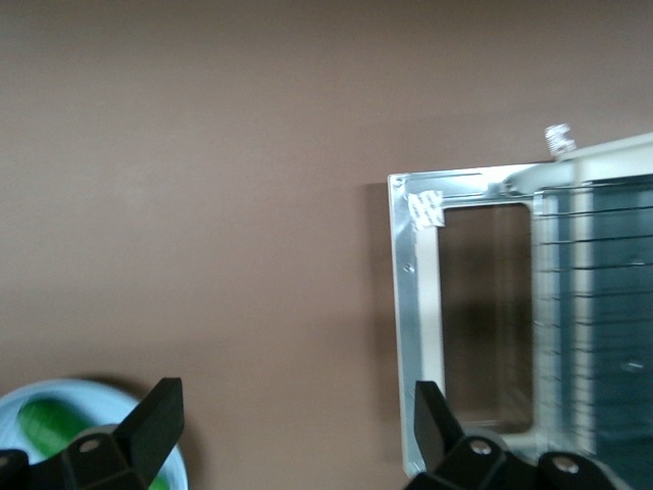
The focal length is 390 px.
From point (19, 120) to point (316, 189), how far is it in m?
0.287

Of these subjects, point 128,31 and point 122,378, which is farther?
point 122,378

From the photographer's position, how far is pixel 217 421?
0.402 m

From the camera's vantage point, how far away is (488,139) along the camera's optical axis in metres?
0.381

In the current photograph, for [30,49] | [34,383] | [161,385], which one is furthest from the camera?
[34,383]

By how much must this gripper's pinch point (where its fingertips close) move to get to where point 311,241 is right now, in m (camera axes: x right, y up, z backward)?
(-0.009, 0.057, -0.232)

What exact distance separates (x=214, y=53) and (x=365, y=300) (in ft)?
0.911

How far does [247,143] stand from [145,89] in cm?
10.8

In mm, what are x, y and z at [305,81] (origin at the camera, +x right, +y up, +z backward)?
(-24, 156, -371)

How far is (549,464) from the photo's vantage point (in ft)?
0.294

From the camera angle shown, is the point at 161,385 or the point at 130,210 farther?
the point at 130,210

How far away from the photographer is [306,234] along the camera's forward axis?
0.386m

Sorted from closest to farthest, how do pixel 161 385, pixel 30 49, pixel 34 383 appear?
pixel 161 385 < pixel 30 49 < pixel 34 383

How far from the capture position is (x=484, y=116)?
37.9 cm

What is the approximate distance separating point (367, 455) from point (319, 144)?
1.062 feet

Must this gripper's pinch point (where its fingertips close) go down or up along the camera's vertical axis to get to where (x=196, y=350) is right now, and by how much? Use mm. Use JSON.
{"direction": "down", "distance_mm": 52}

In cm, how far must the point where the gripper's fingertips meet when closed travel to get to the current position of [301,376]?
25.9

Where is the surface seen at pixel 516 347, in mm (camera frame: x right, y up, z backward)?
(191, -105, -403)

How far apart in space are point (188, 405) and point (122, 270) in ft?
0.500

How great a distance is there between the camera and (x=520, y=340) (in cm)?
40.2

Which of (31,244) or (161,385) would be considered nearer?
(161,385)

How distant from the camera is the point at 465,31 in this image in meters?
0.371

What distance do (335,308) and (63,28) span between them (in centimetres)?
36.7

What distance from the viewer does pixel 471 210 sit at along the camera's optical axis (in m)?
0.388

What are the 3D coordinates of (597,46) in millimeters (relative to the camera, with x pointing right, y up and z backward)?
(256, 192, -375)

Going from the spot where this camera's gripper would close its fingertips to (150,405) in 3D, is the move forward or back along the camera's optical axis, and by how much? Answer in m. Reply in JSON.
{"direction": "back", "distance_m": 0.039}

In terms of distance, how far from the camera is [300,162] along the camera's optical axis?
1.243ft
